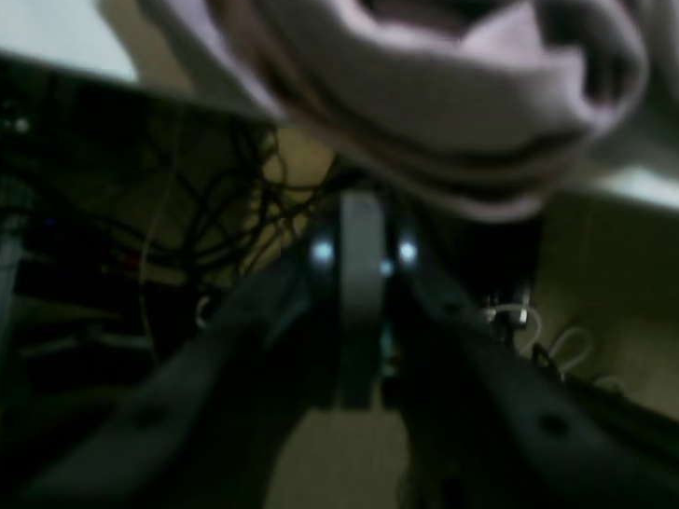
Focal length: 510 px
(1) Range to the surface at (25, 10)? No need to be exact.
Solution: Around 0.18 m.
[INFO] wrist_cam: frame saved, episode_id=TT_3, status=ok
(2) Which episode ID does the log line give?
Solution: TT_3
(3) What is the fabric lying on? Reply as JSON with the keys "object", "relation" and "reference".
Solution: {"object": "fabric", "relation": "on", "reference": "white surface"}
(4) How far does the surface at (301, 279) lie from the point of view of this shot? No need to be exact.
Solution: Around 0.10 m.
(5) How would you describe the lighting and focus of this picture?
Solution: Dim below the surface, and blurry
(6) What is the distance between the camera and the overhanging t-shirt at (489, 59)? No need to be exact.
Solution: Around 0.10 m.
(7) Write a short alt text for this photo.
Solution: A blurry view of fabric hanging over the edge of a white surface, with tangled dark cables on the floor below.
